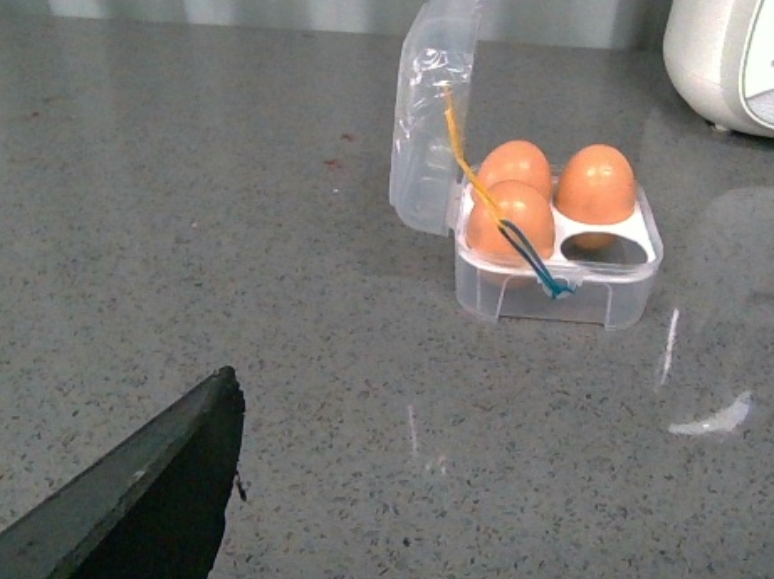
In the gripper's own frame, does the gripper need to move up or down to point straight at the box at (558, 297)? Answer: down
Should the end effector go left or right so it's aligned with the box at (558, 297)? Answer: right
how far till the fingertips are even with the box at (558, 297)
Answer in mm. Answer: 178 millimetres
